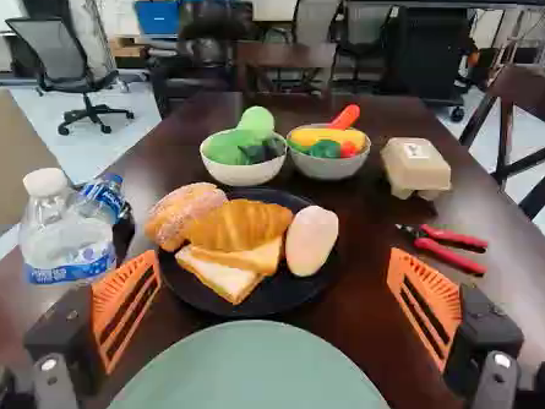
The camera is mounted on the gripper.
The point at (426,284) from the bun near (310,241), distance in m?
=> 0.229
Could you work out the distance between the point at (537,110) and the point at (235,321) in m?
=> 0.781
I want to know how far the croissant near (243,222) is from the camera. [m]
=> 0.355
